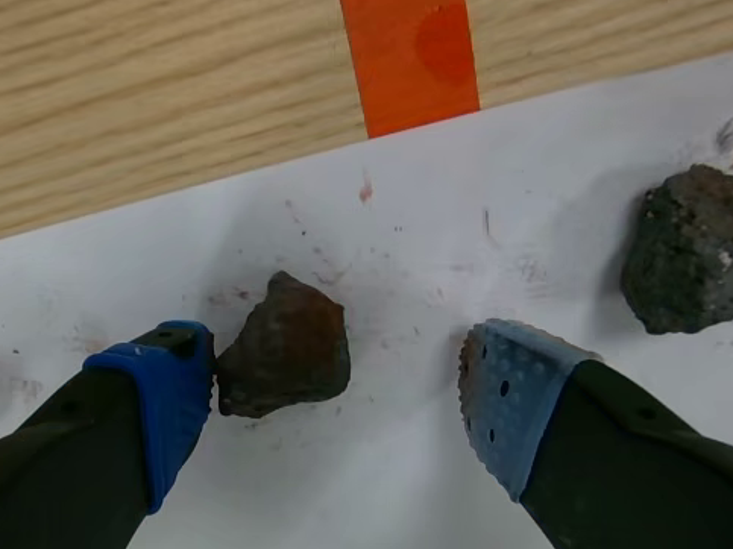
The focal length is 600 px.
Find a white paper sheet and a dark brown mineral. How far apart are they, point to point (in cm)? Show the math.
White paper sheet: at (334, 548), depth ≈ 14.0 cm
Dark brown mineral: at (287, 358), depth ≈ 11.0 cm
Difference across the image ≈ 4.7 cm
Depth difference = 14.0 − 11.0 = 3.0 cm
Total distance = √(difference across the image² + depth difference²) = √(4.7² + 3.0²) = 5.6 cm
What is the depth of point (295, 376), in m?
0.11
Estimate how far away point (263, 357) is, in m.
0.11
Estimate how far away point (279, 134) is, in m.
0.11
